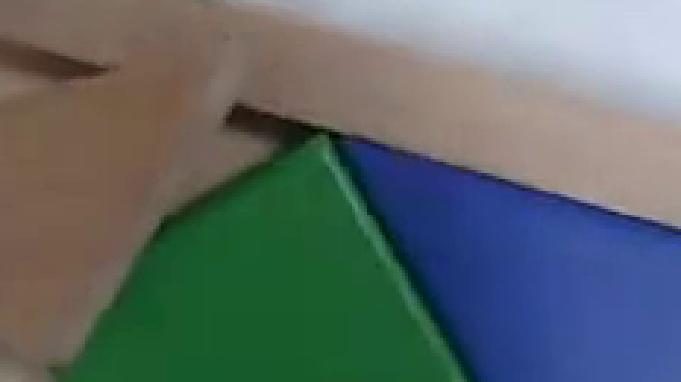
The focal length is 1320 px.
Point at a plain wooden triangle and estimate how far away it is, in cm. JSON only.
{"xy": [13, 204], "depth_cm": 12.8}
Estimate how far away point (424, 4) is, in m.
0.13
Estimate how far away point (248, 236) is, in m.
0.13
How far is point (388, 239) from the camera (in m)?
0.13
